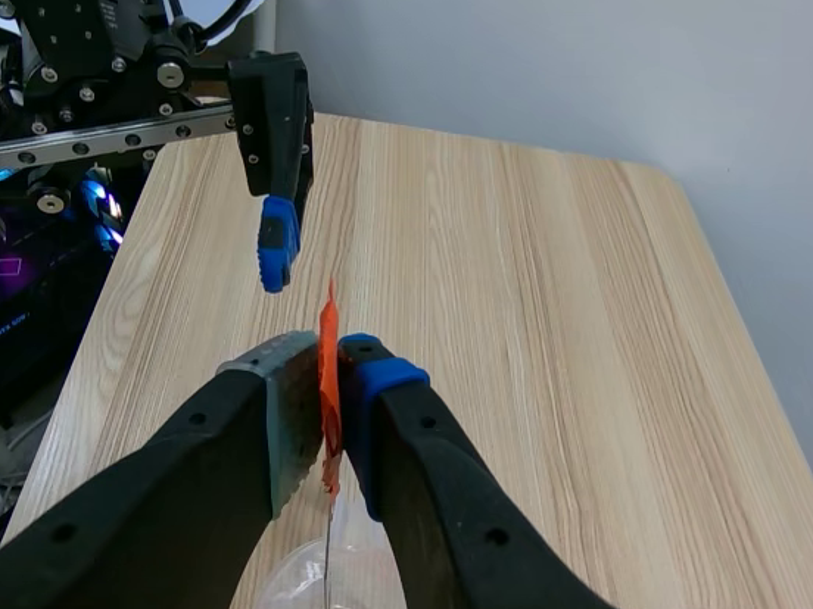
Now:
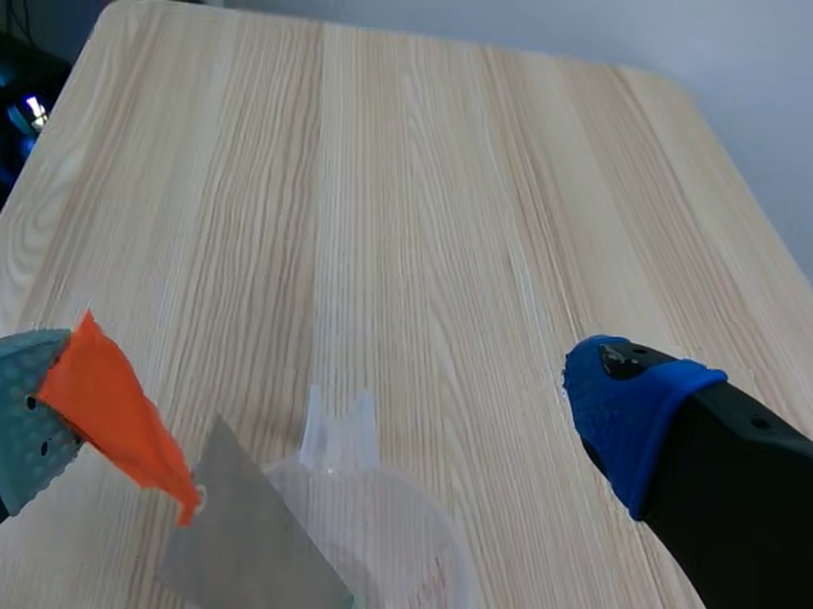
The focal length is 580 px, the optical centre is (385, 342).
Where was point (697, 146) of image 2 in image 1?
[685, 242]
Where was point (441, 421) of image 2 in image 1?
hidden
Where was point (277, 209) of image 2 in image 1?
[316, 303]
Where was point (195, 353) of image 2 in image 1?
hidden
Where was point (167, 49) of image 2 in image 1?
[228, 149]
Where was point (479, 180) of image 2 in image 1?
[487, 276]
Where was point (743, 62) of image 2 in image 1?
[731, 166]
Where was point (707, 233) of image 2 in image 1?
[684, 329]
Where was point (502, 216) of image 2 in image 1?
[504, 312]
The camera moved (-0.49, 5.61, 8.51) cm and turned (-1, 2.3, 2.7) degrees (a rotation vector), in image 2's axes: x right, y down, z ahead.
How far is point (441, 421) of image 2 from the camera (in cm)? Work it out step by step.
In image 1: hidden, so can't triangulate
Estimated depth ≈ 33.1 cm
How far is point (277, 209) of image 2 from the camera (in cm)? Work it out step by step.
In image 1: (316, 303)
Lens distortion: small
Without the rotation = (316, 303) rotated by (1, -2.3, -2.7) degrees = (290, 296)
Disparity in y = 296 − 209 = 87 px
Pixels from centre = 296 − 342 = -46 px
Depth = (focal length × move down − pixels from centre × move ahead) / disparity = (580 × 5.61 − (-46) × 8.51) / 87 = (3253.8 − (-391.46)) / 87 = 3645.26 / 87 = 41.9 cm
